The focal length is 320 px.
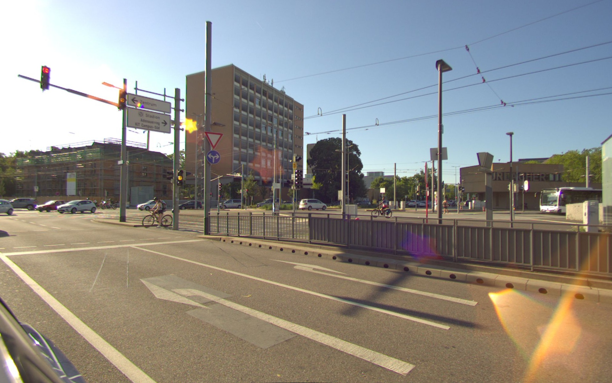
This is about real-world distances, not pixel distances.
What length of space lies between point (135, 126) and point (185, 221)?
1089 cm

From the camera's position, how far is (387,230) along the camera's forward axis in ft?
27.0

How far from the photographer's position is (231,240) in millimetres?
11443

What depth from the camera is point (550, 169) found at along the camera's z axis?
53.3 meters

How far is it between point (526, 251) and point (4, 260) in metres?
11.2

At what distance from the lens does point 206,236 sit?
1301 cm

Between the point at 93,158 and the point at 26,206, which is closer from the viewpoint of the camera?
the point at 26,206

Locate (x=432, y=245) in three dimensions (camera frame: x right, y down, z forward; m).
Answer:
(3.07, 1.26, 7.47)

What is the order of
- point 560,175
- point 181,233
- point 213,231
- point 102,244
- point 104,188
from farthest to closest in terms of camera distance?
1. point 104,188
2. point 560,175
3. point 213,231
4. point 181,233
5. point 102,244

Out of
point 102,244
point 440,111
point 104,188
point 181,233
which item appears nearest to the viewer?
point 440,111

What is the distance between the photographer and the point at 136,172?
247 feet

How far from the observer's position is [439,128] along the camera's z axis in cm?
752

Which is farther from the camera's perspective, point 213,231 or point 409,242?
point 213,231

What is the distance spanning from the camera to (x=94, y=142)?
76.5 m

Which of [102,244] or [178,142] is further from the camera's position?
[178,142]

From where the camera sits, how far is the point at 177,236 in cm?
1303

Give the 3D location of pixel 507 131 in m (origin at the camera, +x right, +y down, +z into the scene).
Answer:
(9.87, -2.72, 15.21)

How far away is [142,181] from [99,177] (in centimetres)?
889

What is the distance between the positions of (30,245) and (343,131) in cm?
1740

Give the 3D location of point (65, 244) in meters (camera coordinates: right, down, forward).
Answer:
(-7.49, 1.67, 10.12)

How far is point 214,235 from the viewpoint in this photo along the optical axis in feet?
43.7

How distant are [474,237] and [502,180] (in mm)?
54376

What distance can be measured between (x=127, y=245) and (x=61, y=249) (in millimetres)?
1713
